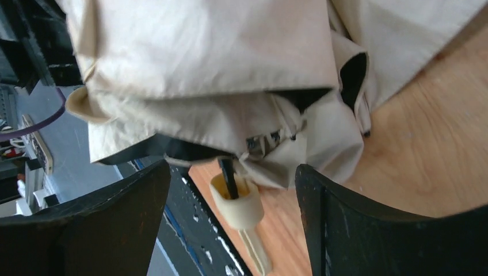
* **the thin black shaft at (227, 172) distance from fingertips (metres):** 0.016
